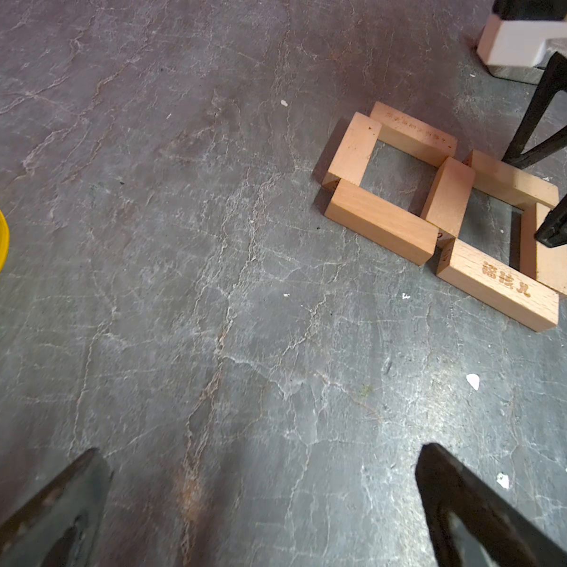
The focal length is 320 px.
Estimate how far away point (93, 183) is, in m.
0.21
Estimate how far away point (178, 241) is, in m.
0.20
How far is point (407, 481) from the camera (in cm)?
16.3
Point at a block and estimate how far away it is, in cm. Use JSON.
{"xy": [482, 276], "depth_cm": 21.2}
